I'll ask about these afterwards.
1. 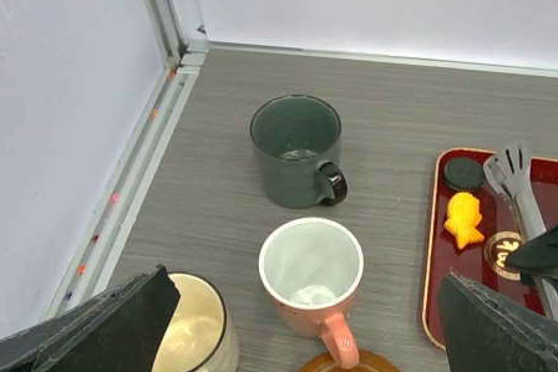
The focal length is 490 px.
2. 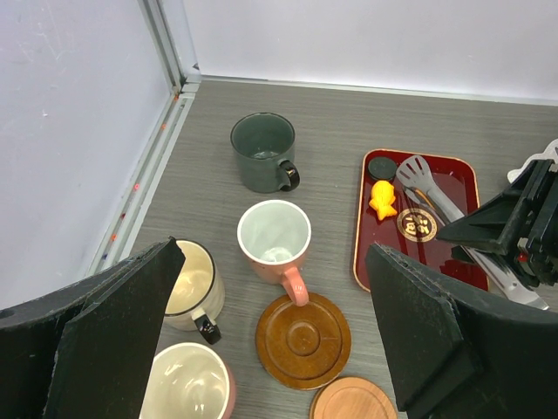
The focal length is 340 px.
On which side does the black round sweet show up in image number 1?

right

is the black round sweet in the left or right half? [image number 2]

right

